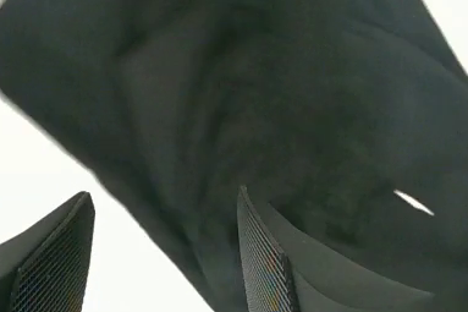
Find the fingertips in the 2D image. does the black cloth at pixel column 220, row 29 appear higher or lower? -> Higher.
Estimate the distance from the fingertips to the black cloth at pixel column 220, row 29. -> Roughly 0.185 meters.
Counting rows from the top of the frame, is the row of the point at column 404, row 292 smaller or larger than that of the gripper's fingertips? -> Larger.
